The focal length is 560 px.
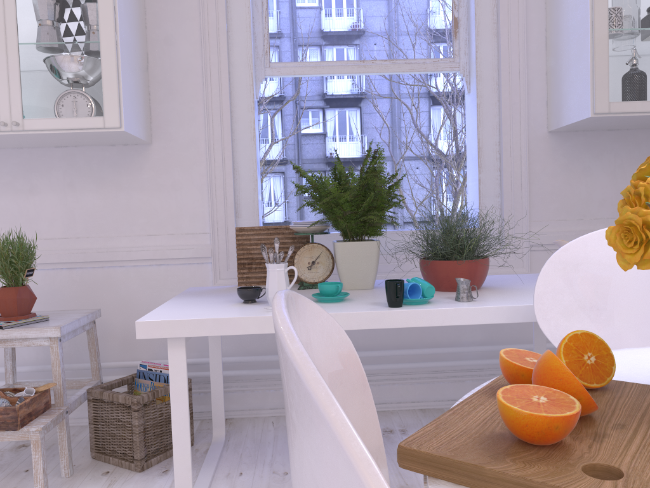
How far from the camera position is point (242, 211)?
2579 millimetres

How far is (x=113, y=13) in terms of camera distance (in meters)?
2.09

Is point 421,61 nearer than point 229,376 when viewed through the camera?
No

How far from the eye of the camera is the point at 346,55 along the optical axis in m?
2.67

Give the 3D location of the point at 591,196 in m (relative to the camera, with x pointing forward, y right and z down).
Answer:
(2.60, 1.23, -0.22)

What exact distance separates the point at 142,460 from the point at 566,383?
1784 mm

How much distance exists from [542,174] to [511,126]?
0.86 feet

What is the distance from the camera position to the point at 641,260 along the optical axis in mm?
674

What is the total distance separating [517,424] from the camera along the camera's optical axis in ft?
1.80

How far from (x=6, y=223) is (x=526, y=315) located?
2208 millimetres

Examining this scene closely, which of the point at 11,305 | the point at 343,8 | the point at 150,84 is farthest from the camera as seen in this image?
the point at 343,8

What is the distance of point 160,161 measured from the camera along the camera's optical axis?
8.26 ft

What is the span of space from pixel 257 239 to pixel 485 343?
1183 millimetres

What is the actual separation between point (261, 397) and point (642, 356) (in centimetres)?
189

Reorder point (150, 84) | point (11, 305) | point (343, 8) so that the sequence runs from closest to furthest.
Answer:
point (11, 305) → point (150, 84) → point (343, 8)

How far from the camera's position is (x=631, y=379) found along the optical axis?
0.84 metres

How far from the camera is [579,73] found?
7.45 ft

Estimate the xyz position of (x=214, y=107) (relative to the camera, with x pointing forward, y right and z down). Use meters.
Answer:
(2.51, -0.49, -0.61)

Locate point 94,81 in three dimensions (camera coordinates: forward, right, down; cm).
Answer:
(210, -86, -61)

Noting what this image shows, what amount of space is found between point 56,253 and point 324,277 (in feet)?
4.13

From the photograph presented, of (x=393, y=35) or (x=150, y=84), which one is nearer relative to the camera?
(x=150, y=84)

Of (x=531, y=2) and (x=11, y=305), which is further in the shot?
(x=531, y=2)

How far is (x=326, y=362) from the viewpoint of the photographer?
45cm
